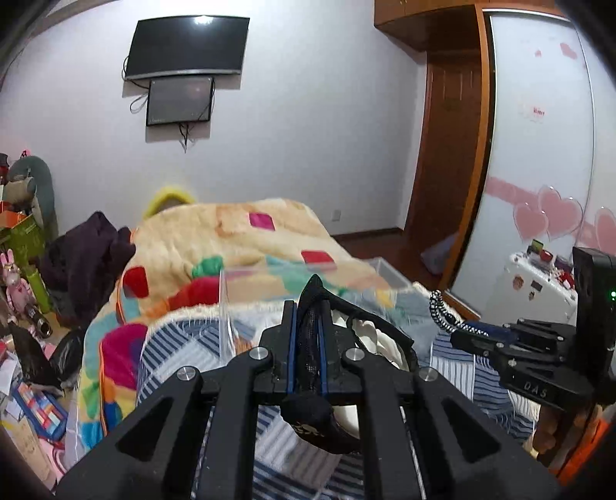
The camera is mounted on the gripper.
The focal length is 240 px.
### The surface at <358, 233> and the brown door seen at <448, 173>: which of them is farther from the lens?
the surface at <358, 233>

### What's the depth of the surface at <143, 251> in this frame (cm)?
56.3 cm

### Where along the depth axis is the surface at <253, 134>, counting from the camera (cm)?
138.2 cm

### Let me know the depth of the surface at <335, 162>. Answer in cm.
176.6 cm

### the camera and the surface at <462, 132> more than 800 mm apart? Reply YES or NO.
YES

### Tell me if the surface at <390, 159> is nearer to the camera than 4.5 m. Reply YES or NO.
YES

